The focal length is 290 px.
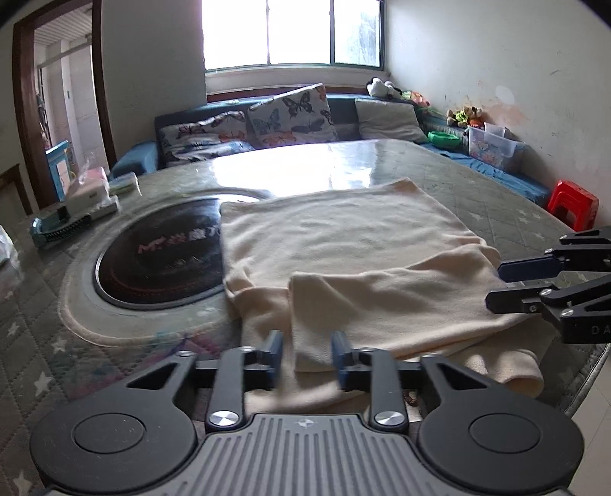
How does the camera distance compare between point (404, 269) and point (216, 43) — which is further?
point (216, 43)

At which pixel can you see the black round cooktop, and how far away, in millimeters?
(160,255), 293 millimeters

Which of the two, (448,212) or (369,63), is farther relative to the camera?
(369,63)

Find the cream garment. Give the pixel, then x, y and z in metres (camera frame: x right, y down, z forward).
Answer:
(343, 244), at (0.037, -0.025, 0.287)

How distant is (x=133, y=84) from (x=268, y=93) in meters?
1.183

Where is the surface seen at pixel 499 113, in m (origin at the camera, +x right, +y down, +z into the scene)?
(1.544, -1.249, 1.627)

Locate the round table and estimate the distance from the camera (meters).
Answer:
[493, 186], 0.468 meters

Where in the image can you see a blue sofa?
(145, 160)

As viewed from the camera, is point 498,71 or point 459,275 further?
point 498,71

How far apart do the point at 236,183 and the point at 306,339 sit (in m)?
0.353

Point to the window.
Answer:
(294, 34)

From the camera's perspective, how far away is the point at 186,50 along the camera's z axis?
146.1cm

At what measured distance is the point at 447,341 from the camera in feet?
0.553

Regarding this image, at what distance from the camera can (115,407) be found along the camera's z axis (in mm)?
55

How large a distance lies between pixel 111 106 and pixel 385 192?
2169 millimetres

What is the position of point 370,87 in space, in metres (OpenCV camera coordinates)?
(0.581, -1.654, 2.171)

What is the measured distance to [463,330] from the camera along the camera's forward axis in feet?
0.565

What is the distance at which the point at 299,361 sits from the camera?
6.42 inches

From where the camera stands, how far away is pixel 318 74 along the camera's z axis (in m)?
2.442

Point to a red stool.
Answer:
[573, 202]

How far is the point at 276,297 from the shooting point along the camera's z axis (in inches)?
7.83

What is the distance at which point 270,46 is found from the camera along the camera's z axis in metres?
2.208

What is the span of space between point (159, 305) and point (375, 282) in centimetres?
18.8
